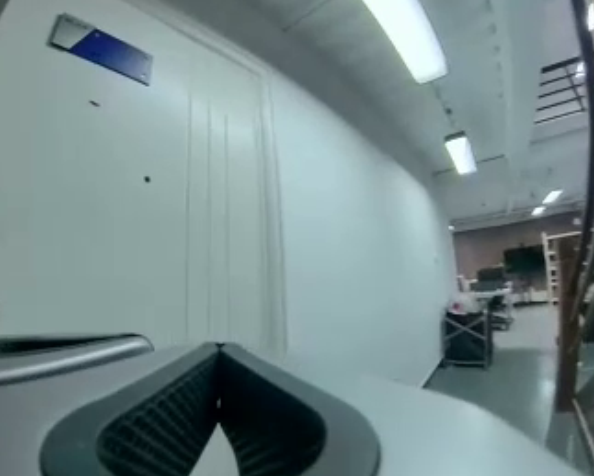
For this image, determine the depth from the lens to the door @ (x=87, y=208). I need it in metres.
0.463 m.
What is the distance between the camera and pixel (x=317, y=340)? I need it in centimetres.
113.3 cm.
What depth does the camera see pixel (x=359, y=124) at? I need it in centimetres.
185.3 cm.
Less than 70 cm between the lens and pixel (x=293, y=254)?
No.
